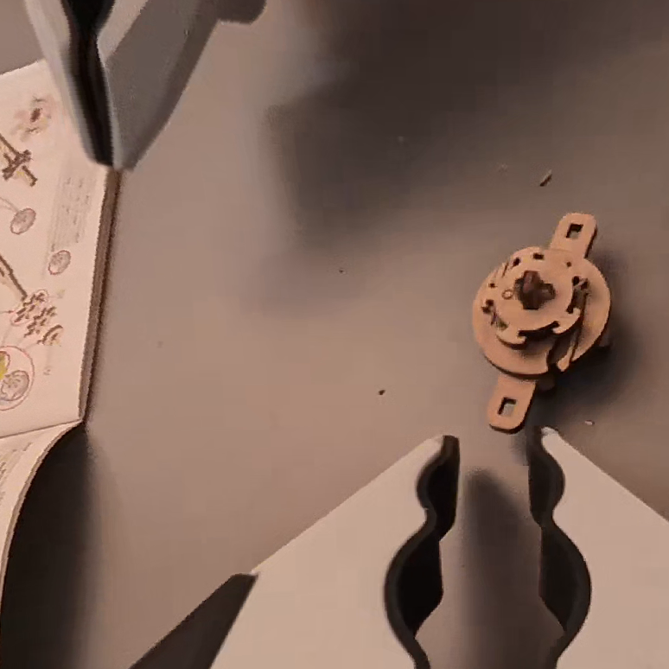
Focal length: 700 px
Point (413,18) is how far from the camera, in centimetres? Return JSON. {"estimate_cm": 23.9}
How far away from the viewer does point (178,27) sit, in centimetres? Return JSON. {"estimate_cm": 19.3}
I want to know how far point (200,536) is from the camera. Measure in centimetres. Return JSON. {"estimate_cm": 18.0}
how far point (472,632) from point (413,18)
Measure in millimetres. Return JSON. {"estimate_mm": 186}
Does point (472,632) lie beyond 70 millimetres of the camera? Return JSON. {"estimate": true}
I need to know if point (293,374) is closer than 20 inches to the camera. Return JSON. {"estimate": true}
